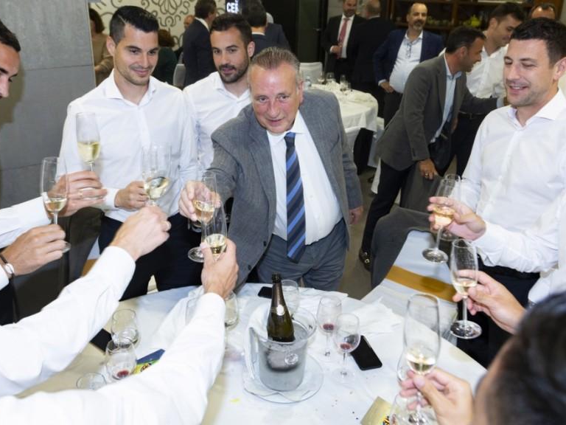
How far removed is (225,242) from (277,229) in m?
0.87

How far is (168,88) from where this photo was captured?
3052 millimetres

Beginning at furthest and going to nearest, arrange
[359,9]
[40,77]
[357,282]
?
[359,9] > [357,282] > [40,77]

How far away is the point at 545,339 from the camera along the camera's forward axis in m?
0.70

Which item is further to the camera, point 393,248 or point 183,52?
point 183,52

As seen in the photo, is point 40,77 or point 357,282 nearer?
point 40,77

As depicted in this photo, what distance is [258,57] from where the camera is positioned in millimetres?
2432

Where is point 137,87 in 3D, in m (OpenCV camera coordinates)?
(-0.85, -0.73, 2.86)

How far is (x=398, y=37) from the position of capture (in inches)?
259

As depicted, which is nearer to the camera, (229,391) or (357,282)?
(229,391)

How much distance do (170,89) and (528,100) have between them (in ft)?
6.74

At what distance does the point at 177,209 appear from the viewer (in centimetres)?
305

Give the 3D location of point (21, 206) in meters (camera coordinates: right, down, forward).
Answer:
(-1.19, -0.03, 2.24)

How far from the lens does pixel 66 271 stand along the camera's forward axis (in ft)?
10.2

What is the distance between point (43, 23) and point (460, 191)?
2.71 metres

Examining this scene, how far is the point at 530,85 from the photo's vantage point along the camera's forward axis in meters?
2.58

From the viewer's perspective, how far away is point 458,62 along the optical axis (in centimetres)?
423

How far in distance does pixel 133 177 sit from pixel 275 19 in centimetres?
847

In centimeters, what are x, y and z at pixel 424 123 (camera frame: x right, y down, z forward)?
(128, -81, 446)

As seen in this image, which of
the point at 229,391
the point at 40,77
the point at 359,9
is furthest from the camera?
the point at 359,9

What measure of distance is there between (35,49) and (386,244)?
2494 millimetres

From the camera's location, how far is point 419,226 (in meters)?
2.82

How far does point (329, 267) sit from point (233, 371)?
4.03 ft
